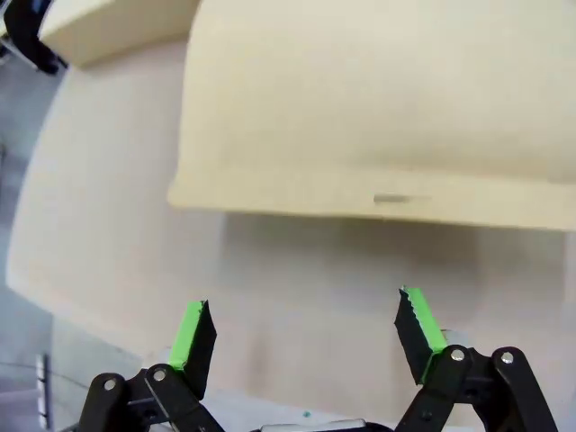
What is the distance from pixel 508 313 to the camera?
178 mm

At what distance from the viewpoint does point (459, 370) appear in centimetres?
8.0

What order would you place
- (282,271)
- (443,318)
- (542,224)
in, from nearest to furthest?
(542,224), (443,318), (282,271)

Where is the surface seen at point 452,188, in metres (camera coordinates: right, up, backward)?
(0.070, 0.014, -0.126)

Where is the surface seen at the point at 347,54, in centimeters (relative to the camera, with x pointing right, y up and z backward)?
(3.1, 8.7, -15.4)

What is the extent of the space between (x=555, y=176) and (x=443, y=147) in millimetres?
58

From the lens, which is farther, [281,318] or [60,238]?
[60,238]

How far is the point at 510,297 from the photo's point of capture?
0.18m

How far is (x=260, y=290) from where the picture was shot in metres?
0.23

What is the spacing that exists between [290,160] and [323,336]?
0.12 m

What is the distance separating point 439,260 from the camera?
0.20 metres

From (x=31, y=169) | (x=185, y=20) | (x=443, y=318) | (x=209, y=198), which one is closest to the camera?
(x=209, y=198)

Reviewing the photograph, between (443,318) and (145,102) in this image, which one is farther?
(145,102)

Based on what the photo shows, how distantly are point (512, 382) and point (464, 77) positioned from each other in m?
0.13

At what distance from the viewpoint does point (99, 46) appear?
0.992 feet

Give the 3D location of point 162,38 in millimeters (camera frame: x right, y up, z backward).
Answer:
(-137, 199, -299)

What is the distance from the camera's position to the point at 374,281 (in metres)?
0.21

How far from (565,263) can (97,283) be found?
389mm

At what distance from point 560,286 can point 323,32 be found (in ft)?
0.75

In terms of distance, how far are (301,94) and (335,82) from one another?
0.02 m

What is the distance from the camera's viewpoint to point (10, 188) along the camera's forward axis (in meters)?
1.45

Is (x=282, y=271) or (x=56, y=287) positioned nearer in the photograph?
(x=282, y=271)

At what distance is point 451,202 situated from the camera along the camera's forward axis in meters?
0.12
